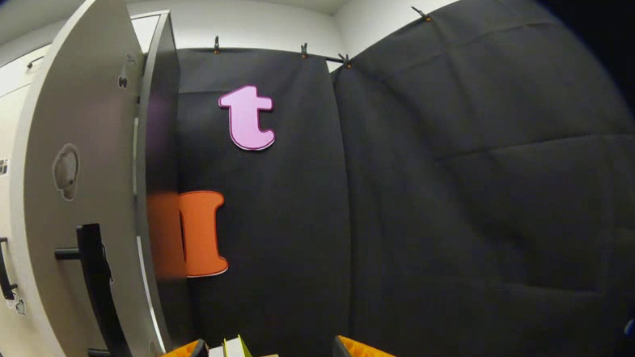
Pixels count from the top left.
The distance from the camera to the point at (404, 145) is 37.1 in.
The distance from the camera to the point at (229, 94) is 35.7 in.
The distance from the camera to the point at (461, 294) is 26.2 in.
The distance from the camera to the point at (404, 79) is 35.6 in.
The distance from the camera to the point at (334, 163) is 43.6 in.
